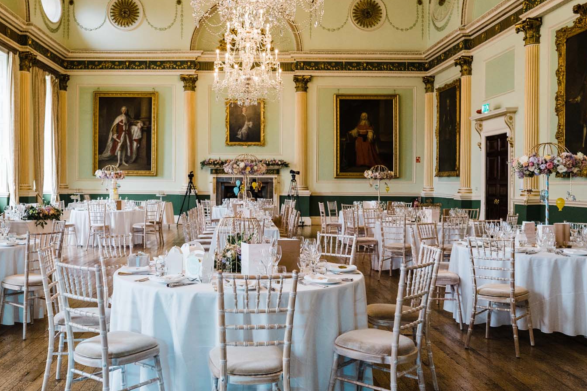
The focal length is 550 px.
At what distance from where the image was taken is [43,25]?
45.0 feet

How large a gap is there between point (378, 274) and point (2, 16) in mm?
9425

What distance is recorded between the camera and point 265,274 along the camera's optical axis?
3.44 m

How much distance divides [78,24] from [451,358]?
1455 cm

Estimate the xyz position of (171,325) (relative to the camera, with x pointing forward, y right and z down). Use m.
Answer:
(3.31, -0.74, 0.79)

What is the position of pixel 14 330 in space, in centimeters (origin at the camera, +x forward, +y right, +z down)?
(513, -271, 131)

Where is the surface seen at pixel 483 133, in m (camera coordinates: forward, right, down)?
(12.79, 4.18, -1.39)

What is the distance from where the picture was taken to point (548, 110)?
10169mm

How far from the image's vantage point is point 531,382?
4.27 meters

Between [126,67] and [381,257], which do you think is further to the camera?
[126,67]

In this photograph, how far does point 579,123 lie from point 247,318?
7862 mm

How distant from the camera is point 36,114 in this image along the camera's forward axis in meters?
13.2

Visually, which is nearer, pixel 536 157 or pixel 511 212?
pixel 536 157

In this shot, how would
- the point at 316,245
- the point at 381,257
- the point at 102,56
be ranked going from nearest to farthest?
the point at 316,245, the point at 381,257, the point at 102,56

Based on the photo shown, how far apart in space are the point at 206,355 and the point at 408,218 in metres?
6.72

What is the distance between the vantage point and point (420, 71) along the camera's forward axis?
16378 millimetres

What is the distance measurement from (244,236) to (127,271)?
855mm

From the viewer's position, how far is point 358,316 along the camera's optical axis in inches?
144

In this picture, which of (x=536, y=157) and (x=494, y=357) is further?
(x=536, y=157)

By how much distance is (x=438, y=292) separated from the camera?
6741mm

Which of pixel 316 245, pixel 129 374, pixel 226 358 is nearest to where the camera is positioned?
pixel 226 358

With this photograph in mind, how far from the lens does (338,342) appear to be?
3.39 metres

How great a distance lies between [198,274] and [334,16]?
13958 millimetres
